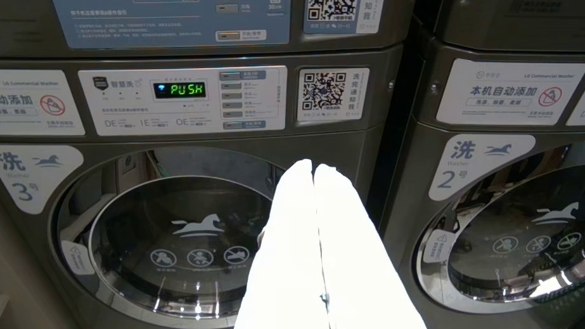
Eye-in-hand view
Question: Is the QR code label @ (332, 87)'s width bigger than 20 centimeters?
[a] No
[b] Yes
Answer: [a]

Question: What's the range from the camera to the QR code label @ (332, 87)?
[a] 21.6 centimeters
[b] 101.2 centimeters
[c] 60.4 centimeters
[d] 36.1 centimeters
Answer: [c]

